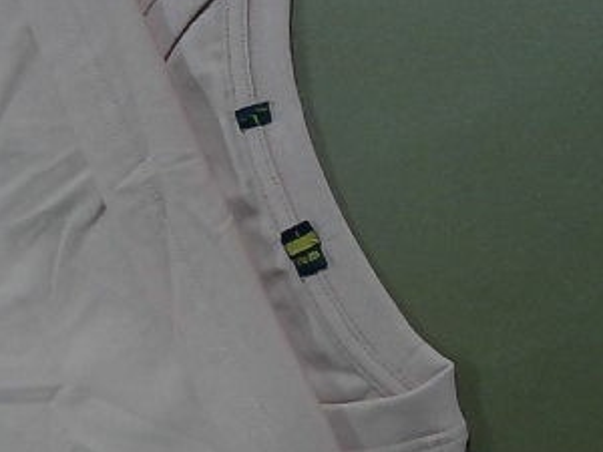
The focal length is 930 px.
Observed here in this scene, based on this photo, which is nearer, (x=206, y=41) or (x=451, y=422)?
(x=451, y=422)

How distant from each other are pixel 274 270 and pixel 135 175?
2.40 inches

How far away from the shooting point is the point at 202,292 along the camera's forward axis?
0.329 meters

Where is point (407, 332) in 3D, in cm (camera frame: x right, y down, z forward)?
(3.6, 3.6, 31.7)

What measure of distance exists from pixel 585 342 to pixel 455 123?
0.274 ft

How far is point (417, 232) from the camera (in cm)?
31.7

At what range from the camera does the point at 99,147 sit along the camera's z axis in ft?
1.110

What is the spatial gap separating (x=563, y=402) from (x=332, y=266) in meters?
0.088

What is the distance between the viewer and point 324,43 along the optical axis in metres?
0.324

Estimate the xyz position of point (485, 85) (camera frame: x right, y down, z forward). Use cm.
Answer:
(6.2, -4.7, 31.1)

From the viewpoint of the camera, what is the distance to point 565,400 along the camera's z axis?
30.6 cm

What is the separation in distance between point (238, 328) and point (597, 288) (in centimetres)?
12.2

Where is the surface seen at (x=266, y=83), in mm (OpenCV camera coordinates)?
(-12, -51, 327)

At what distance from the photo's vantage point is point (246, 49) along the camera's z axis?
32.8 cm

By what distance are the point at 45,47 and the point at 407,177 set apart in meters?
0.143

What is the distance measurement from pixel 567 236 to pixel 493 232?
2.4cm

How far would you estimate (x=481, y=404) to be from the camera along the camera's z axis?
0.313 meters

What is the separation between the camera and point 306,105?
1.070ft

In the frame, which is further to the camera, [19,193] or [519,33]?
[19,193]

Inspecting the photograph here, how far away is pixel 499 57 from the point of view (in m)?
0.310

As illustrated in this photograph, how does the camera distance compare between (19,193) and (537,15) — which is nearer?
(537,15)
